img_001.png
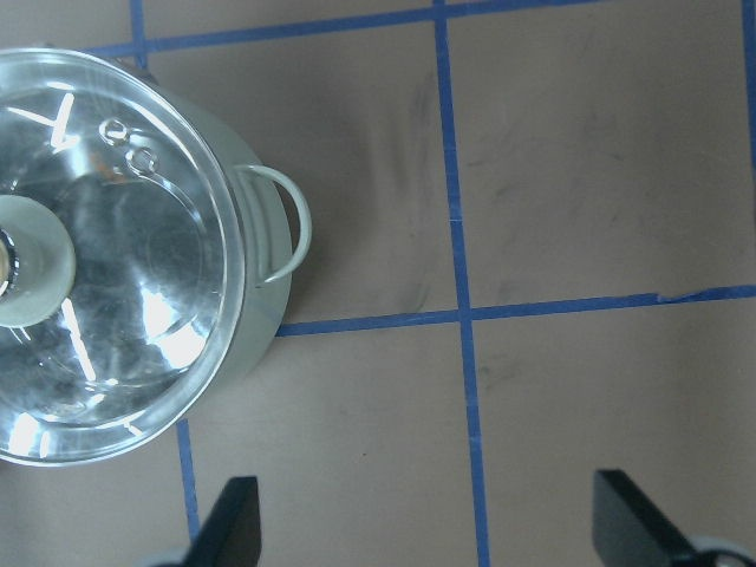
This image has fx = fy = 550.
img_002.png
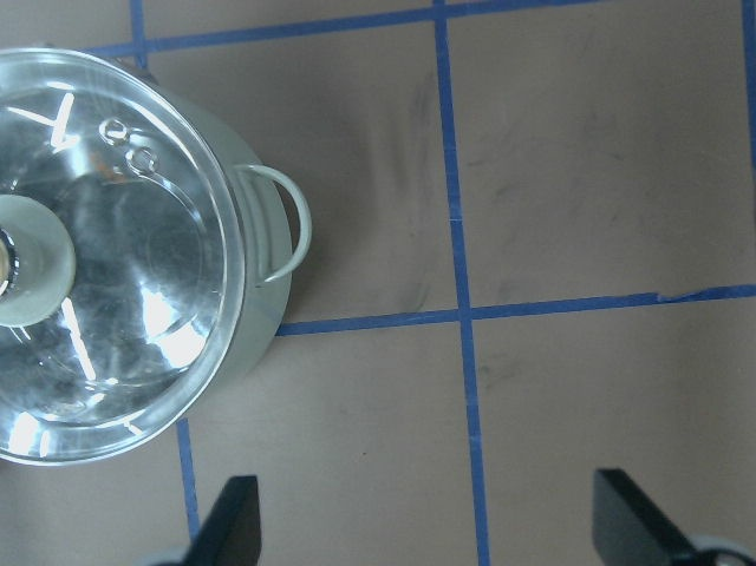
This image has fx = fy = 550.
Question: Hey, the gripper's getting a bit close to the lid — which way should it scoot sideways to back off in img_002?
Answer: right

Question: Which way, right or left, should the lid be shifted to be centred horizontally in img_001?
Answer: right

